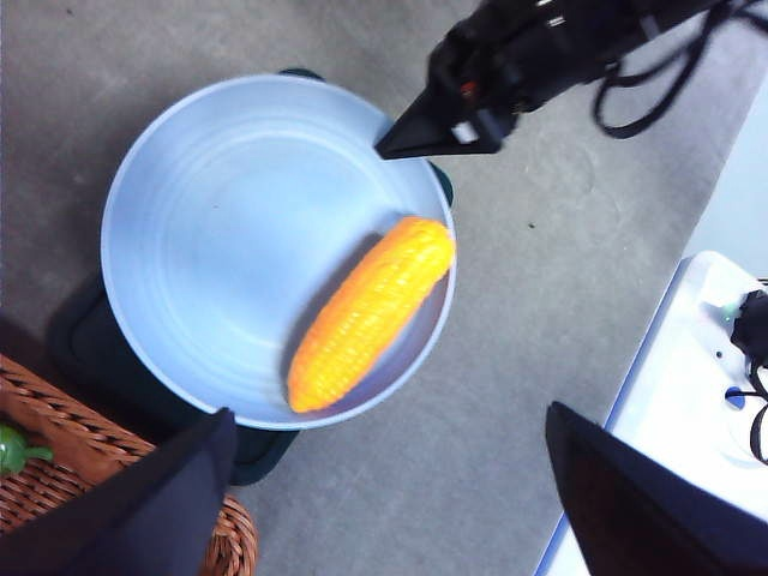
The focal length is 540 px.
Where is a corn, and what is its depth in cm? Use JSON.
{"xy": [370, 310], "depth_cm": 34.0}
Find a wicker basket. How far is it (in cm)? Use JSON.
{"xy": [48, 481], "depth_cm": 31.8}
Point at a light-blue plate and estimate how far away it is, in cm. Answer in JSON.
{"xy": [229, 229], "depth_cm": 36.7}
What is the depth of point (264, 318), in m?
0.361
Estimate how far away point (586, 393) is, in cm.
42.7
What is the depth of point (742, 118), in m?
0.527
